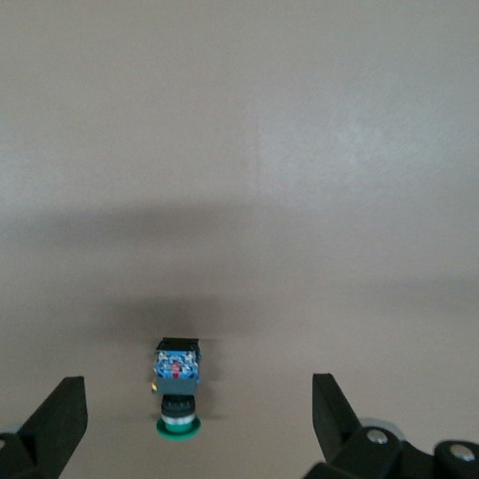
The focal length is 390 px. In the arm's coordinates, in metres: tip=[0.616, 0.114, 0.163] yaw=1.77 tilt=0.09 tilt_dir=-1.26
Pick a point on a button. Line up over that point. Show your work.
Button: at (179, 385)
Where the gripper would land: (227, 287)
Offset right in the image ~ -0.038 m
Offset up in the image ~ -0.074 m
Image right, in the arm's axes = (cos(yaw), sin(yaw)) = (cos(1.77), sin(1.77)) = (-0.198, 0.980)
Image up, in the arm's axes = (-sin(yaw), cos(yaw)) = (-0.980, -0.198)
Move = offset right * image right + offset up * image up = -0.038 * (-0.198, 0.980) + (-0.074) * (-0.980, -0.198) = (0.080, -0.023) m
New position = tip + move = (0.616, 0.114) + (0.080, -0.023) = (0.696, 0.091) m
Distance to move = sqrt(0.080**2 + (-0.023)**2) = 0.083 m
Lined up to begin with (within 0.02 m)? 0.083 >= 0.02, so no
